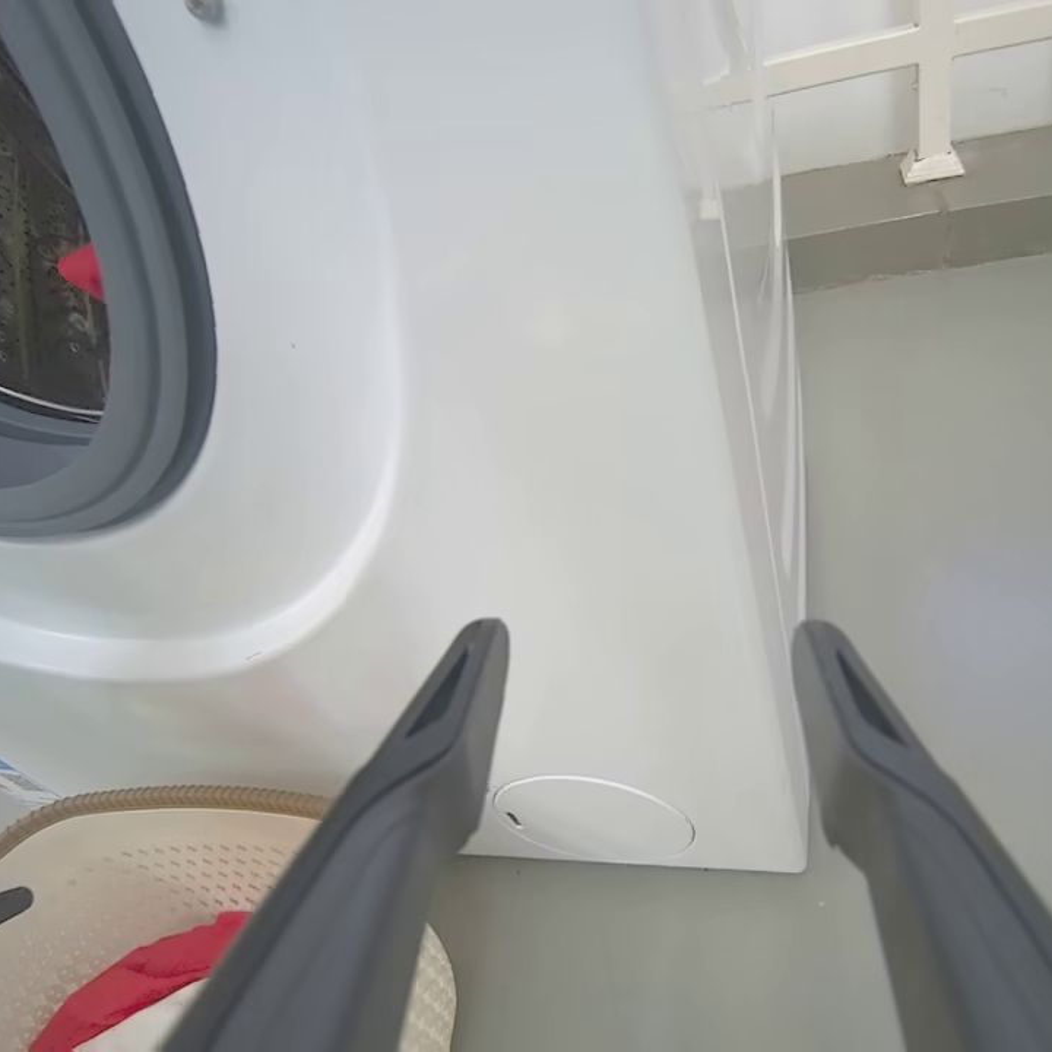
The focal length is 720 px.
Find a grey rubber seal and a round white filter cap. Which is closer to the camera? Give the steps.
Grey rubber seal: at (168, 292), depth ≈ 19.8 cm
Round white filter cap: at (591, 820), depth ≈ 36.1 cm
Depths: 19.8 < 36.1
Answer: grey rubber seal
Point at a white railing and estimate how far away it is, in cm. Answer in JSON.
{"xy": [934, 89], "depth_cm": 75.2}
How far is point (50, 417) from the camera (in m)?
0.347
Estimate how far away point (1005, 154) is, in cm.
80.8
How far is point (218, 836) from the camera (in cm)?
38.2
